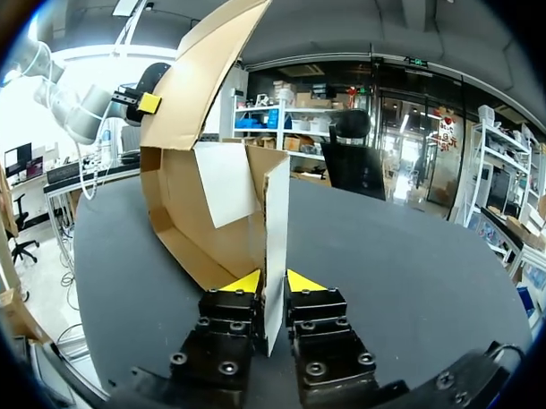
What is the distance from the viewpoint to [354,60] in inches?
87.33

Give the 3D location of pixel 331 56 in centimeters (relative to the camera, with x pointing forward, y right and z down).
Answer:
(239.0, 99.9, -254.9)

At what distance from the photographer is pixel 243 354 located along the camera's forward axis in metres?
0.050

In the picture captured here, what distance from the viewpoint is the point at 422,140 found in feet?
8.680

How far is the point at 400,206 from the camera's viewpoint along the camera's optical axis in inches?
19.18

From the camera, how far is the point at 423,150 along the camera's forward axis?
8.891 ft

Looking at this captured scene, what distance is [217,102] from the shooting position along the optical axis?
325.6 cm

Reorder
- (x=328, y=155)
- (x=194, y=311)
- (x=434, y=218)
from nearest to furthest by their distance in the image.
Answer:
(x=194, y=311), (x=434, y=218), (x=328, y=155)

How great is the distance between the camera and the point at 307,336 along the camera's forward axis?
6.0 centimetres

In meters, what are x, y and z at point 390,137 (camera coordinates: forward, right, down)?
(3.114, 2.386, -1.373)

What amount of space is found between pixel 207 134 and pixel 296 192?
337.3cm

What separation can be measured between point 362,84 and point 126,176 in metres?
4.228

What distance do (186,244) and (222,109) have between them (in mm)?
3785

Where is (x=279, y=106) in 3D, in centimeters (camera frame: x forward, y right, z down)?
(280.9, 10.7, -160.5)

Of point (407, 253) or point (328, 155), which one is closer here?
point (407, 253)

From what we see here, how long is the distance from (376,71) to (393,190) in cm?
244.5

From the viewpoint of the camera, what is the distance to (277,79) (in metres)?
3.557

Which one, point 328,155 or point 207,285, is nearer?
point 207,285

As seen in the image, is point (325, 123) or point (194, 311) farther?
point (325, 123)

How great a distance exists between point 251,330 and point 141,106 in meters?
0.259

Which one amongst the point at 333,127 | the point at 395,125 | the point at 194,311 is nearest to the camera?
the point at 194,311

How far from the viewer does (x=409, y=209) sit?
464mm

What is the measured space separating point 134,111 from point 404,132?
4.078 metres
